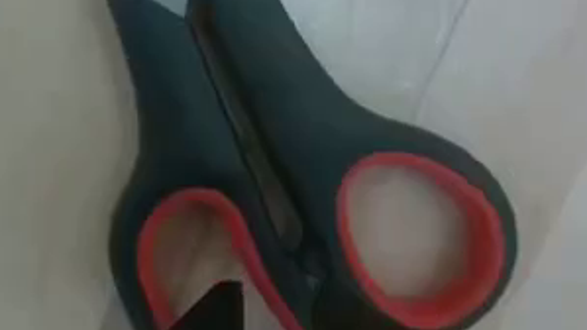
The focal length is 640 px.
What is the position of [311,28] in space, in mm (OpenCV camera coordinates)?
(3, -25, 119)

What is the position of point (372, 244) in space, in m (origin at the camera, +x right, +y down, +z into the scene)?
(0.016, 0.017, 0.134)

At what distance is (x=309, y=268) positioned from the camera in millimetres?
122

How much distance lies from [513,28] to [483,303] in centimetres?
5.6

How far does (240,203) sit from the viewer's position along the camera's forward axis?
11.6 centimetres

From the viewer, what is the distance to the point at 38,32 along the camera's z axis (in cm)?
10.3

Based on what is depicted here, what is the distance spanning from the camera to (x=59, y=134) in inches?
4.27

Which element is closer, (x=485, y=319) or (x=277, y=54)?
(x=277, y=54)

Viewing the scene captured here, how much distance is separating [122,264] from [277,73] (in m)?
0.044

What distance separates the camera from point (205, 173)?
113 mm

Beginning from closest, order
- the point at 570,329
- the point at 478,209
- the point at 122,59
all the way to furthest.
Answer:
the point at 122,59, the point at 478,209, the point at 570,329

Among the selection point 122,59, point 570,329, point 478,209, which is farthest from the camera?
point 570,329

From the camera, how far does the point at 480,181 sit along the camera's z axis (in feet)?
0.438

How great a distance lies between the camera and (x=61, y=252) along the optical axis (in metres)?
0.114

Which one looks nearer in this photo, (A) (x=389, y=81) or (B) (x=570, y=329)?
(A) (x=389, y=81)

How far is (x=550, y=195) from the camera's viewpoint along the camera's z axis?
0.146 m

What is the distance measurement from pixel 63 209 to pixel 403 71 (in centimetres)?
6.9

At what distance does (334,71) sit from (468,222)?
0.147 ft

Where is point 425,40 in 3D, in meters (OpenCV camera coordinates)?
(0.025, -0.024, 0.127)

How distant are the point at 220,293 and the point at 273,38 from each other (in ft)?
0.149

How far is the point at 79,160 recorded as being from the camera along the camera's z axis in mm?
111

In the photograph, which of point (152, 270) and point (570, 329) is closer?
point (152, 270)

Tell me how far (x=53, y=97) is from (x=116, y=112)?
0.011 metres
